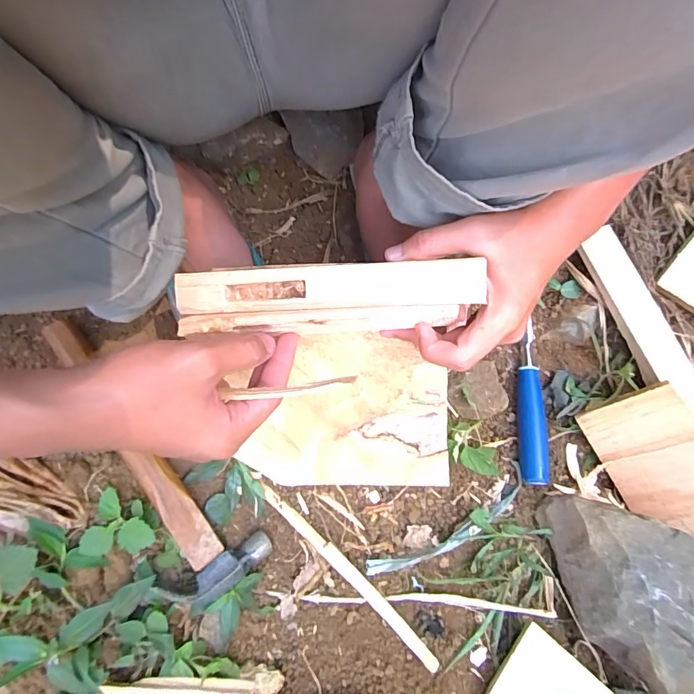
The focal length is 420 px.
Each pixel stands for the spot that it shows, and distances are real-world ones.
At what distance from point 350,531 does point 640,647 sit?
0.761 feet

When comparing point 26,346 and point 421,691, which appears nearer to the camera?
point 421,691

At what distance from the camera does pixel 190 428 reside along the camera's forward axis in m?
0.237

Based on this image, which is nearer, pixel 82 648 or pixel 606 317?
pixel 82 648

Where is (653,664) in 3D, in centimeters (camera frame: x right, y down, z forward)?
(22.1, 22.9, 30.6)

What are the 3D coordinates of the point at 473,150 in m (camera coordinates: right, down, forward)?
(0.082, -0.127, 0.275)

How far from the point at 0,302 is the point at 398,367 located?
0.273 metres

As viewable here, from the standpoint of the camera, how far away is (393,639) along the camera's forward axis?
13.70 inches

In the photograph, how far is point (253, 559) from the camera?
1.214 feet

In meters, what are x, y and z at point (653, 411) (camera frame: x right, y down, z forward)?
(0.265, 0.056, 0.366)

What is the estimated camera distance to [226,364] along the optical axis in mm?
245

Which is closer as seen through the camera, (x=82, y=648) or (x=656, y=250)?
(x=82, y=648)

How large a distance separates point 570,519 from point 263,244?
397mm

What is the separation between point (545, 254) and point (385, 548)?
28.1 centimetres

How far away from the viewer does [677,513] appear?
36.3cm

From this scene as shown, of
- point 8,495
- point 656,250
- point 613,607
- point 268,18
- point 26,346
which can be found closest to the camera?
point 268,18

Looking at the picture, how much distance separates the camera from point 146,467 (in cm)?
37.1

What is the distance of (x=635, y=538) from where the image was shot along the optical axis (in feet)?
1.065

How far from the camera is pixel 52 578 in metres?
0.355

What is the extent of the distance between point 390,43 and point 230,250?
21.9 cm

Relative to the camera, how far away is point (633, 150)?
0.199 metres

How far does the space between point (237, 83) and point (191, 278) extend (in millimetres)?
149

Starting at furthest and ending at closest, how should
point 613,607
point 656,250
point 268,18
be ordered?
point 656,250
point 613,607
point 268,18
